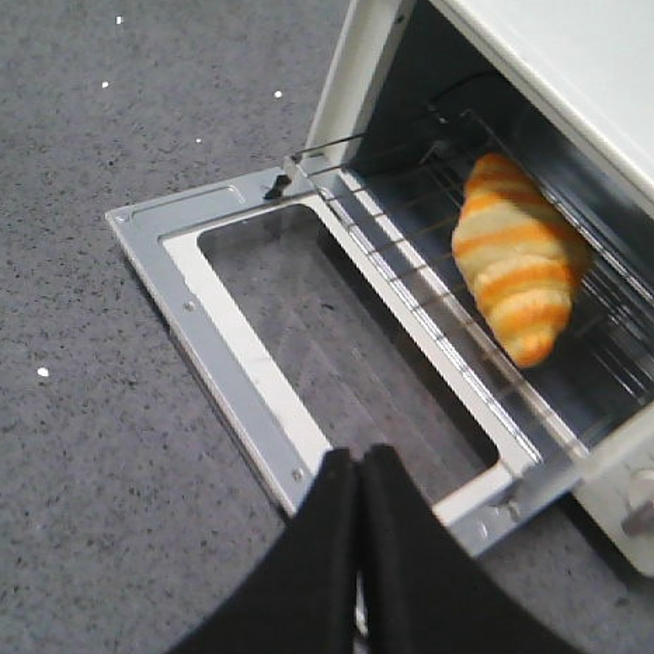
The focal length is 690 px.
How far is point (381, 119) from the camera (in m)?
0.479
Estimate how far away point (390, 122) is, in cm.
48.7
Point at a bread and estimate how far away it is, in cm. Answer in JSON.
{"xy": [521, 257], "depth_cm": 38.5}
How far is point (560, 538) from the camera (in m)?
0.418
